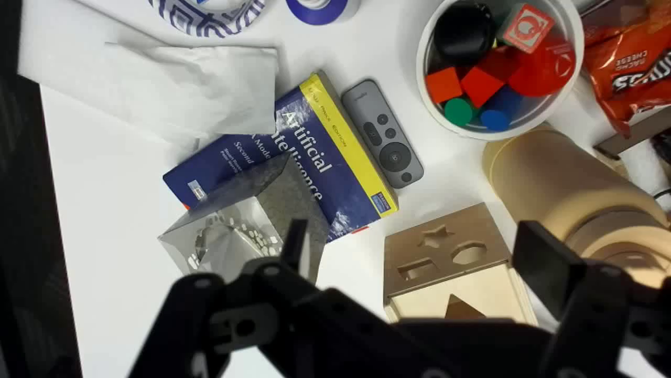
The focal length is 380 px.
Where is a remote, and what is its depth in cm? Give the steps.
Position in the image: (383, 134)
Opposite edges: (354, 85), (411, 184)
Size in pixels = √((411 - 354)² + (184 - 85)²) = 114 px
Physical size ≈ 14.0 cm
Distance = focal length × physical size / size in pixels = 380 × 14.0 / 114 = 46.7 cm
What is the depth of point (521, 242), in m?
0.154
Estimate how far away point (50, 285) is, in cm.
171.1
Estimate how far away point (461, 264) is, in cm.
40.3
